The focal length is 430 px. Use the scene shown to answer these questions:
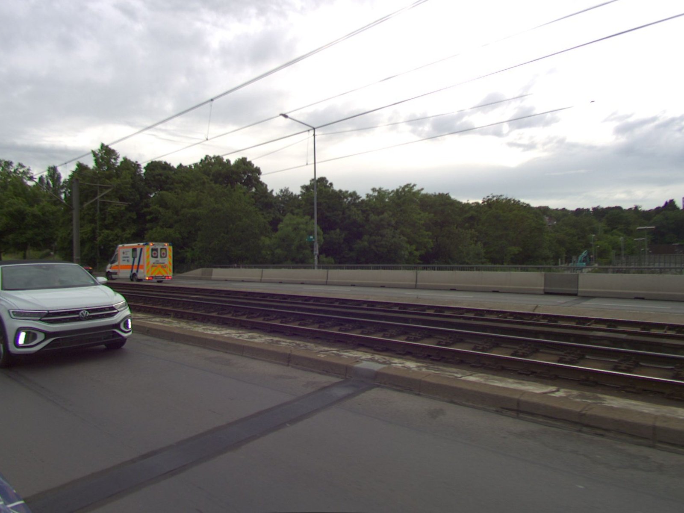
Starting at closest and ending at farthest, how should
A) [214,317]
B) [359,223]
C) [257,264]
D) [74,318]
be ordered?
1. [74,318]
2. [214,317]
3. [257,264]
4. [359,223]

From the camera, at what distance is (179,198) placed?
46.6 m

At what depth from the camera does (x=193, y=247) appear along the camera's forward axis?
4592cm

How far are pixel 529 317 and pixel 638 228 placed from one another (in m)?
47.9

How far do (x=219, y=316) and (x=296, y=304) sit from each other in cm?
297

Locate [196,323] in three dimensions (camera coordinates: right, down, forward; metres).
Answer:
(-3.71, 1.65, 10.65)

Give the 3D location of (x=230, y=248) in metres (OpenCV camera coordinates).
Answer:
(-9.71, -0.67, 36.54)

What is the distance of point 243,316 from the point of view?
11.6 metres

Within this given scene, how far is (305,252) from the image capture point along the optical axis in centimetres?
3671

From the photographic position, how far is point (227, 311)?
12577 mm

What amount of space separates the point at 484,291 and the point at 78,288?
16.7 meters

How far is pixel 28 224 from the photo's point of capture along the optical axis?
5378cm

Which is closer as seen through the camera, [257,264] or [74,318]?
[74,318]

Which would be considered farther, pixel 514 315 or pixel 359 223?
pixel 359 223

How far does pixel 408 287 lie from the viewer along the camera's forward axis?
22.4 meters

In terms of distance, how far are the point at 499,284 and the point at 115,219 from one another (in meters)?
47.3

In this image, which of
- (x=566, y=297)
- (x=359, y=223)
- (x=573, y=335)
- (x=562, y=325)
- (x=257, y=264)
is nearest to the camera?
(x=573, y=335)

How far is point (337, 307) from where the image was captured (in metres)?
13.1

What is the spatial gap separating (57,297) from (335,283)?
744 inches

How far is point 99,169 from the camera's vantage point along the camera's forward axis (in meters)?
49.7

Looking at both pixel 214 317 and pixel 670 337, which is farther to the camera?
pixel 214 317

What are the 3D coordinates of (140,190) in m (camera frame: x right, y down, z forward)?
(-25.29, -8.09, 52.08)

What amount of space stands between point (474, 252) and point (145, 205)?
44.3 meters
